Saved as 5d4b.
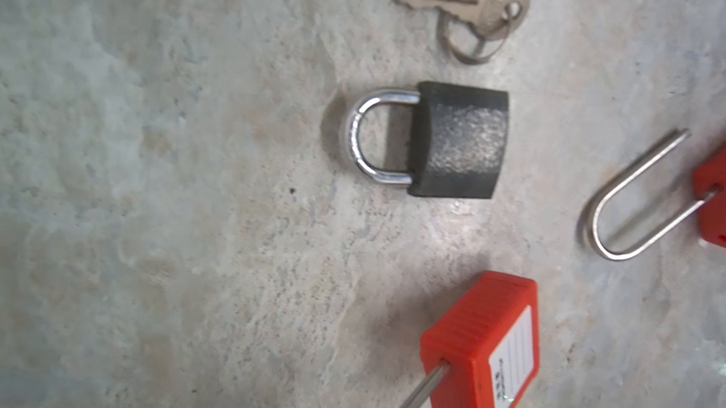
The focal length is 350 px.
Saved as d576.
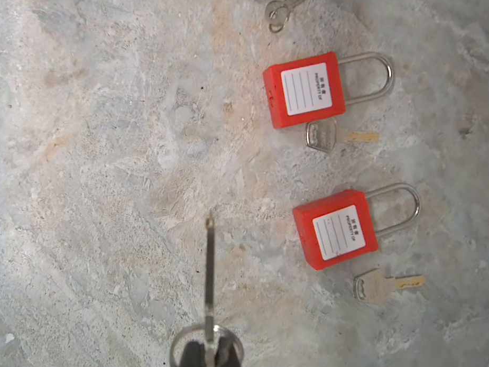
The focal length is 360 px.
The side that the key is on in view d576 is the right.
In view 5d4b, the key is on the right.
